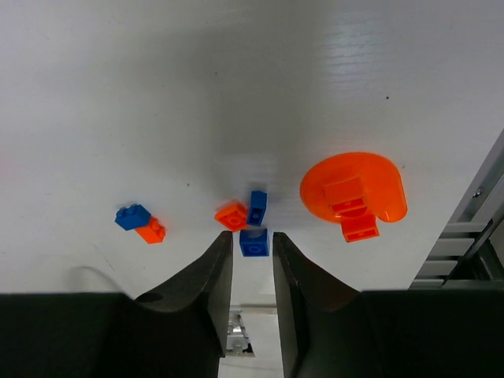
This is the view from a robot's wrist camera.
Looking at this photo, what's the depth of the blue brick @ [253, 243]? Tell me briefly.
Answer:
About 17.6 cm from the camera.
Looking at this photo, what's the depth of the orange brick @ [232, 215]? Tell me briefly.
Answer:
About 16.5 cm from the camera.
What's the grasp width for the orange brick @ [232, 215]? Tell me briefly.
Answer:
1.7 cm
